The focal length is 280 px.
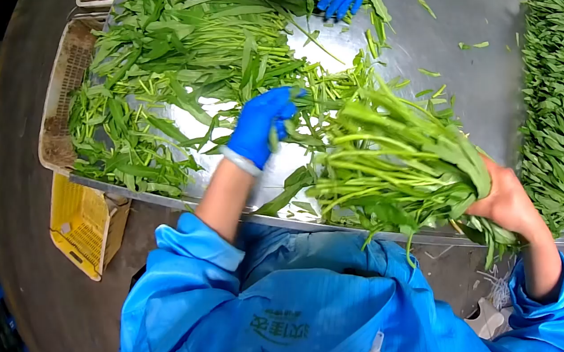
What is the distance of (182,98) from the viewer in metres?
0.557

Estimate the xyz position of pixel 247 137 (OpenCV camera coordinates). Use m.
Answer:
(-0.047, -0.052, 0.367)

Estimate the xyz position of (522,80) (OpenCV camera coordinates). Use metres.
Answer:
(0.743, -0.318, 0.579)

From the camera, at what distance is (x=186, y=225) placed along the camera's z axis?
35.7cm

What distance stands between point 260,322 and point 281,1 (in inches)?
23.21

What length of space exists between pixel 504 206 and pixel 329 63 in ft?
1.499

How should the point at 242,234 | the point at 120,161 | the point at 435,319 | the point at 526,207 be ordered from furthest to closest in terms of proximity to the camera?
the point at 242,234, the point at 120,161, the point at 526,207, the point at 435,319

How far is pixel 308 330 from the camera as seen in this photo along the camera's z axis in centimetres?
22.0

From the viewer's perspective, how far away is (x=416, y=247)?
1.474 meters

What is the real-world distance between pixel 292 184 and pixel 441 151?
0.357m

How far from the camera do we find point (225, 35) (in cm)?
47.9

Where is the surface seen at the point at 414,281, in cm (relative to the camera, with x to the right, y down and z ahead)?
(20.6, 17.2, 37.9)

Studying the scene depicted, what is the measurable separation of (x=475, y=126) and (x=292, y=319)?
0.675 metres

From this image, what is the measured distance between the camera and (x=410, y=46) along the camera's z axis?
22.12 inches

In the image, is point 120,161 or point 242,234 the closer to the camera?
point 120,161

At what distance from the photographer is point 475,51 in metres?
0.559

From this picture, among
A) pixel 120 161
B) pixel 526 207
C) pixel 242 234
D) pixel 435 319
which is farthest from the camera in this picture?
pixel 242 234

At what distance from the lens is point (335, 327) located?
8.76 inches

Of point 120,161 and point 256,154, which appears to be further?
point 120,161

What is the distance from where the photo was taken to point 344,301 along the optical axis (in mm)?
244

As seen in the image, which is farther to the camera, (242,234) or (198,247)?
(242,234)

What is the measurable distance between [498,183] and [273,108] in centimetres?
31.6

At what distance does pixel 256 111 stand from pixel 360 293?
27.0 centimetres
